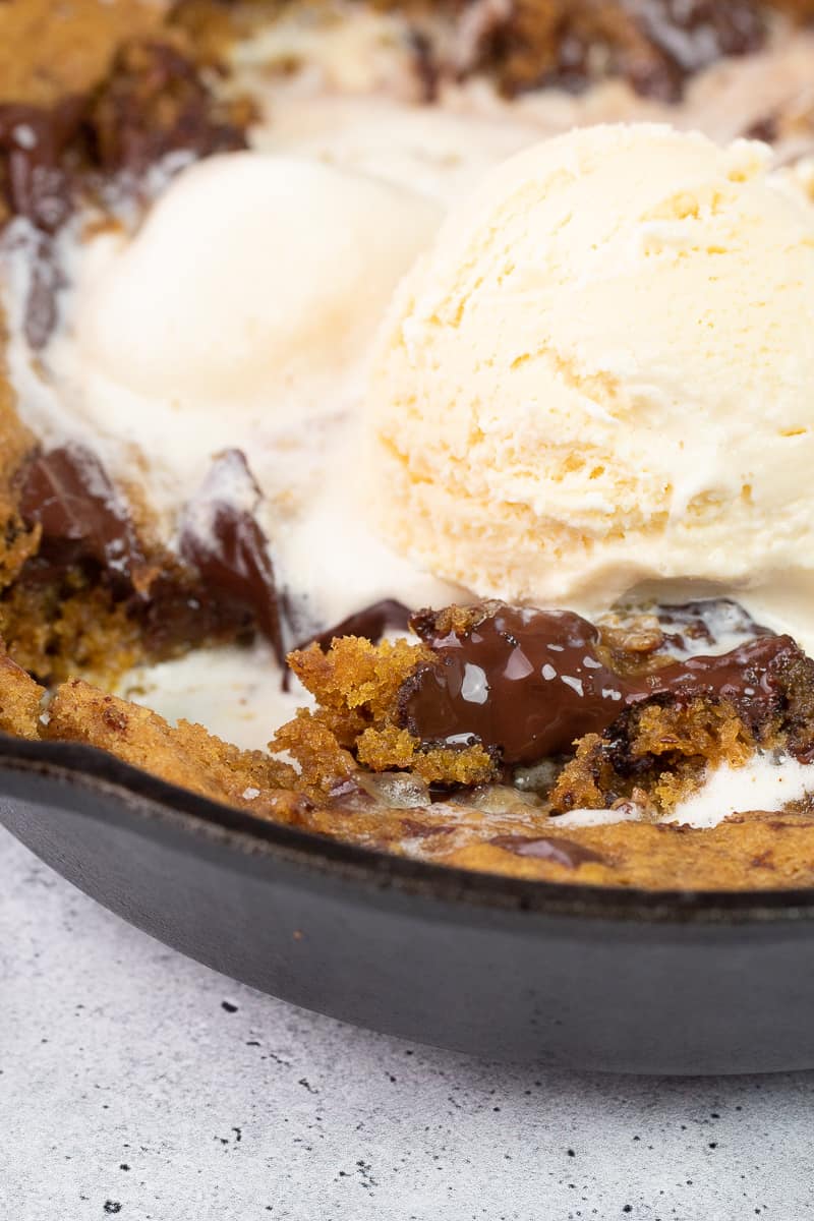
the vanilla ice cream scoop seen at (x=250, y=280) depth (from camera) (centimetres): 28
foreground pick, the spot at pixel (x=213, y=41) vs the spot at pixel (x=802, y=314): spot at pixel (x=802, y=314)
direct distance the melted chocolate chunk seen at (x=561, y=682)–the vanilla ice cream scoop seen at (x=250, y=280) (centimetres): 8
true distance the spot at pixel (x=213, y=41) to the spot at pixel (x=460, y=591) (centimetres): 13
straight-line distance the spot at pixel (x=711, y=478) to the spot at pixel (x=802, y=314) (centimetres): 2
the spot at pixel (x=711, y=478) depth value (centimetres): 24
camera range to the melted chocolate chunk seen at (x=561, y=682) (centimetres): 23
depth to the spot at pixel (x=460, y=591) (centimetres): 26
